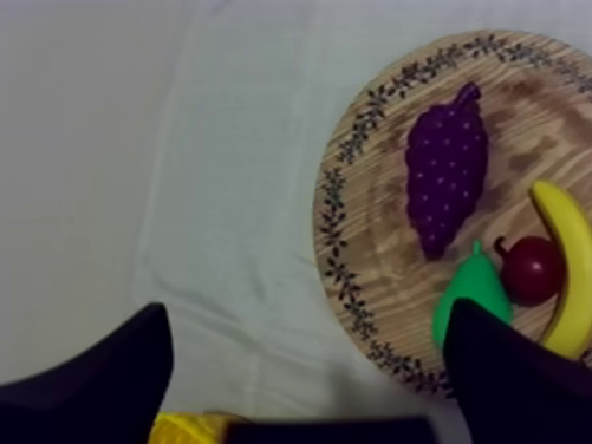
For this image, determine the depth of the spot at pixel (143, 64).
528 millimeters

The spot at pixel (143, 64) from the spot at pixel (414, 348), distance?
452 millimeters

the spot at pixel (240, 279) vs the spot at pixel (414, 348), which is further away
the spot at pixel (240, 279)

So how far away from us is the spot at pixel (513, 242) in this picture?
348 millimeters

